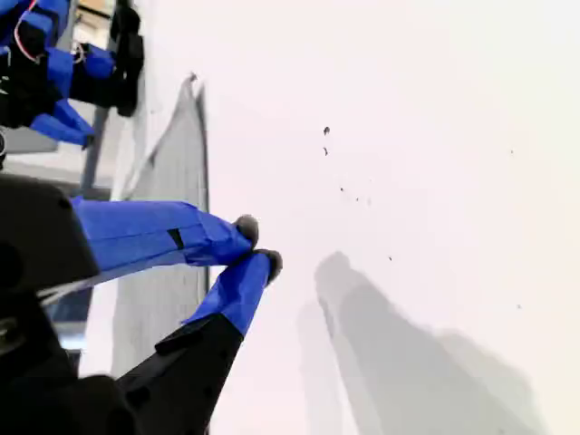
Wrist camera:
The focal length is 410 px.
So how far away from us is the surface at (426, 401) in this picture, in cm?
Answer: Close to 11.0 cm.
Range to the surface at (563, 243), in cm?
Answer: It's about 8.8 cm away.
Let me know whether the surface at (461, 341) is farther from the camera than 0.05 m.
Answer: Yes.
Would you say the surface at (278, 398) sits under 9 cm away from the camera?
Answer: No.
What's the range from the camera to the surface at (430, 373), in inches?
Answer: Somewhere near 4.3 in.
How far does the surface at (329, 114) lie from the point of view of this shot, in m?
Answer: I'd say 0.163 m.
